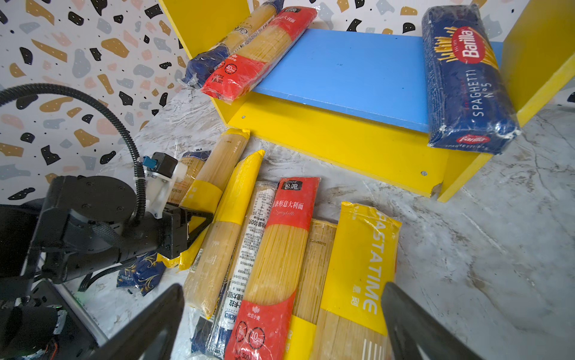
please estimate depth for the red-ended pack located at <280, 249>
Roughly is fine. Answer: approx. 311 mm
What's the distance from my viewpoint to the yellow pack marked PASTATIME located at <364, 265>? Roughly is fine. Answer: approx. 265 mm
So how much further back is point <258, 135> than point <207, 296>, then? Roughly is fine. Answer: approx. 197 mm
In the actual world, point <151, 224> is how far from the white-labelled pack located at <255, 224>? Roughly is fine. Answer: approx. 151 mm
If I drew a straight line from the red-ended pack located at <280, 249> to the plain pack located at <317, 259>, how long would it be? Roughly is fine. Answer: approx. 58 mm
